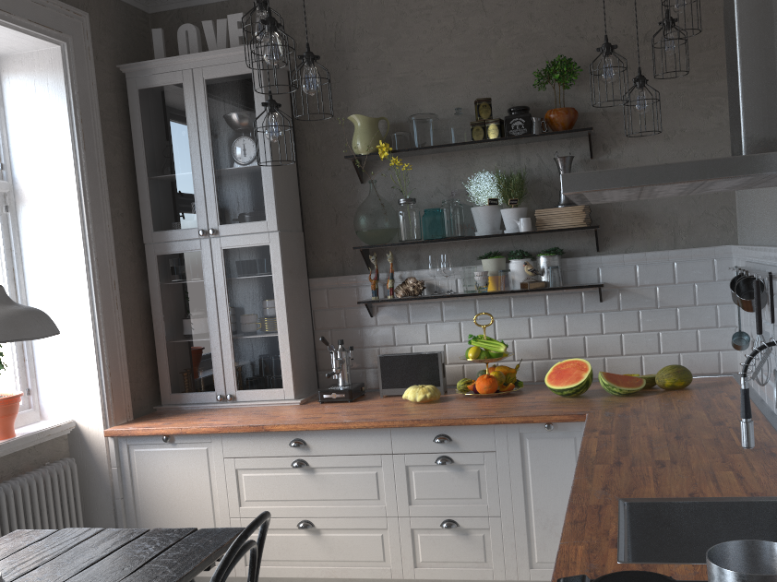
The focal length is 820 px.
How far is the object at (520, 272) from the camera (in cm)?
438.0
